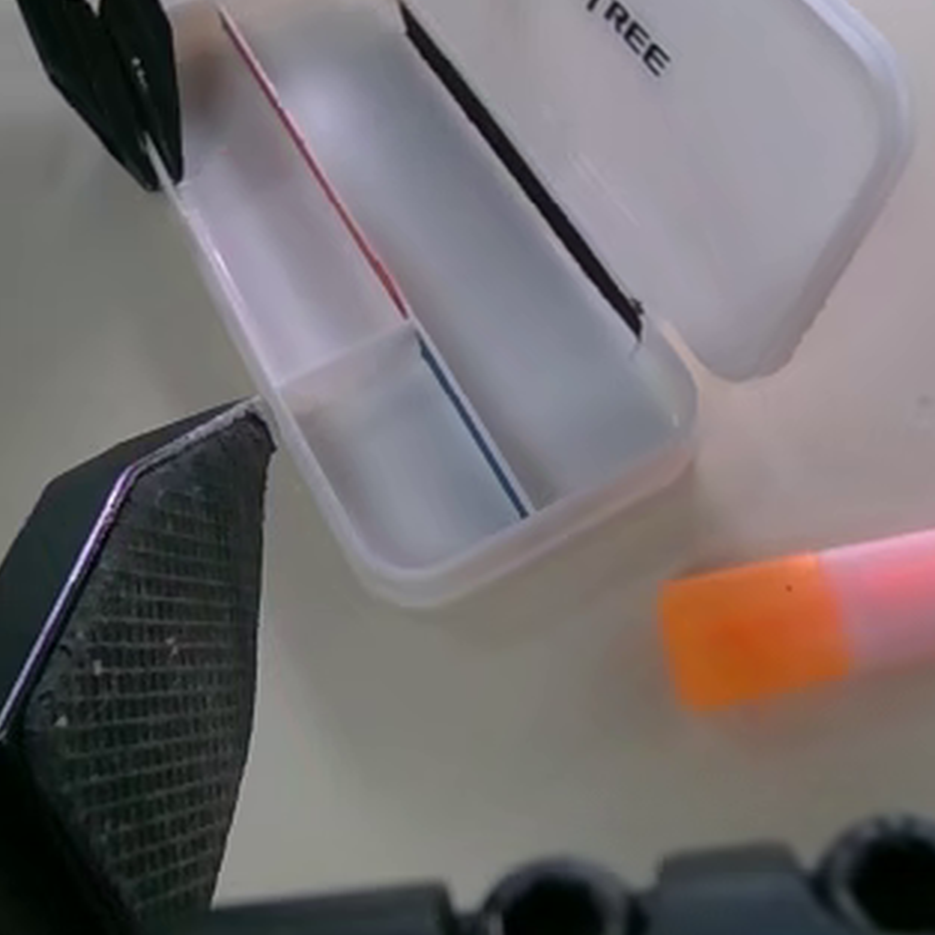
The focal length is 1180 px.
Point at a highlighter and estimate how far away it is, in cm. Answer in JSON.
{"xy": [897, 598], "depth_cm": 25.6}
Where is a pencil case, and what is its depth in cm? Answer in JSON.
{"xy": [512, 270], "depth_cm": 30.7}
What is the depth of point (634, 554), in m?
0.267
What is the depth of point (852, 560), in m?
0.259
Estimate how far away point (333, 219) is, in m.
0.312
